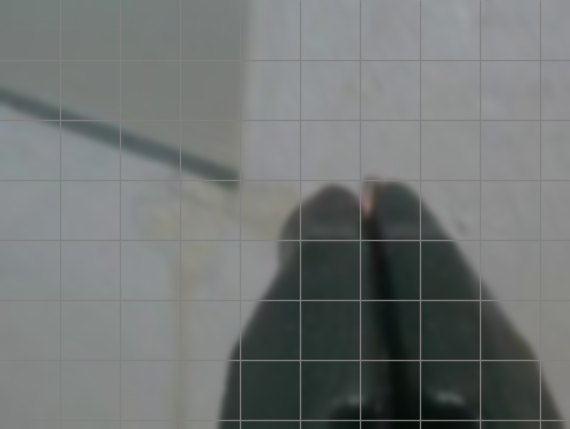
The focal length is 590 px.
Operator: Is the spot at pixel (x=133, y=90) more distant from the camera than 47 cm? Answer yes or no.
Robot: No.
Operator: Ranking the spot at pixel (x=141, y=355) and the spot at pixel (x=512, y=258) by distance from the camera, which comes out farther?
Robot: The spot at pixel (x=141, y=355).
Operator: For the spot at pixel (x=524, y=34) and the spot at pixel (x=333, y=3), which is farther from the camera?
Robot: The spot at pixel (x=333, y=3).
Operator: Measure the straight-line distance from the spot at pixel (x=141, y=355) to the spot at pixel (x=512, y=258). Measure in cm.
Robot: 22.3 cm.
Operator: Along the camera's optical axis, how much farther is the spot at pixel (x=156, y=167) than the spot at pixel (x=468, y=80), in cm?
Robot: 9.2 cm.
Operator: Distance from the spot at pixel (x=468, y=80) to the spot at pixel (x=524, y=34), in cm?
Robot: 2.4 cm.
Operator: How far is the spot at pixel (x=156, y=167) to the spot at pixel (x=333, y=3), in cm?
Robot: 12.4 cm.
